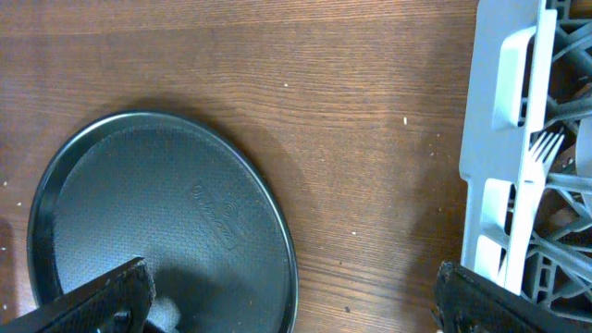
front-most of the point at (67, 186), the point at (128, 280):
point at (128, 280)
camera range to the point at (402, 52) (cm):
27.9
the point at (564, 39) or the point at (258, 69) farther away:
point at (258, 69)
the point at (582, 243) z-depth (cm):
23.9
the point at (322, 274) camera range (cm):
30.6
